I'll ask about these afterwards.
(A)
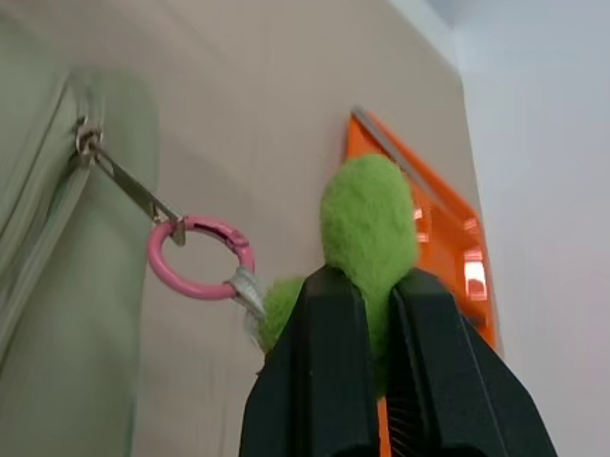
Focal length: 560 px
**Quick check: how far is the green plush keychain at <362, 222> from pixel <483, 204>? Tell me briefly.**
~67.8 cm

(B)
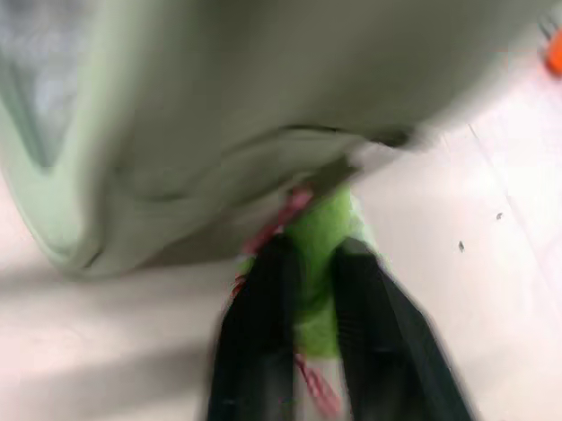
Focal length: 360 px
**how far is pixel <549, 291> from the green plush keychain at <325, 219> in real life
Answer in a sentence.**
It's about 19.8 cm.

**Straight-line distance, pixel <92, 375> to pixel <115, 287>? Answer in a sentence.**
They're about 2.5 cm apart.

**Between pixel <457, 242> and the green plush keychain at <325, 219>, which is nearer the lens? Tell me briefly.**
Going with the green plush keychain at <325, 219>.

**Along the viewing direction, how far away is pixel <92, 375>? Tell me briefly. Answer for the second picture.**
Looks like 9.7 cm.

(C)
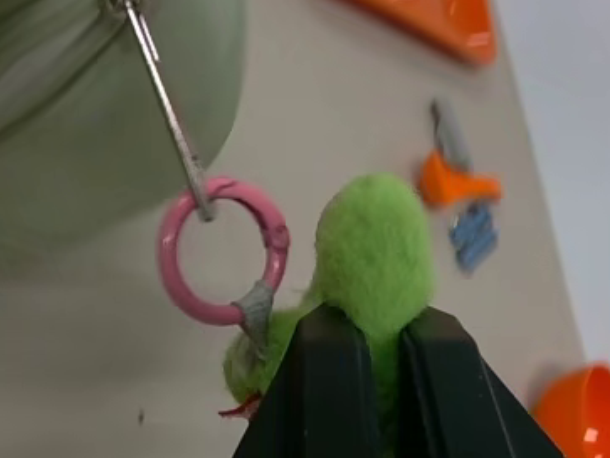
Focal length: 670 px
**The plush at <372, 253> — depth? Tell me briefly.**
Approximately 8.8 cm.

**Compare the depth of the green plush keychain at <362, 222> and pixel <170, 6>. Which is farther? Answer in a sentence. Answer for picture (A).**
That's pixel <170, 6>.

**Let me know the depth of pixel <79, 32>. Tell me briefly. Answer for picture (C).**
11.3 cm or so.

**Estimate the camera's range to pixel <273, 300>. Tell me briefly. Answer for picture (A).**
11.2 cm from the camera.

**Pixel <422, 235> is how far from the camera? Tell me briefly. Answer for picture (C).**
Around 9.2 cm.

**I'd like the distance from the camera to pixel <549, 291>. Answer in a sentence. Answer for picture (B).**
The depth is 21.0 cm.

